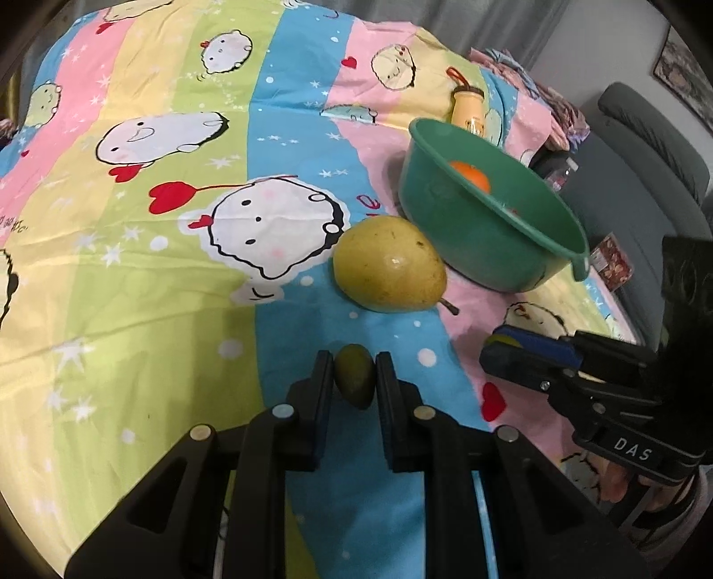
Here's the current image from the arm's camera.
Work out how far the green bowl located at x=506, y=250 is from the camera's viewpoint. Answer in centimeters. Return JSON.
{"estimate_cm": 16.8}

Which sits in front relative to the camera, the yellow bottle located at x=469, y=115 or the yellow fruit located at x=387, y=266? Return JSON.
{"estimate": "yellow fruit"}

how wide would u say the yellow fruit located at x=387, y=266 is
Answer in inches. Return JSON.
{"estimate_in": 2.3}

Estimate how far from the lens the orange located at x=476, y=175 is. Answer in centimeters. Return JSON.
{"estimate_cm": 24.8}

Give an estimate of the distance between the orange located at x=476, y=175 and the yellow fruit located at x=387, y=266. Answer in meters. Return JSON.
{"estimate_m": 0.192}

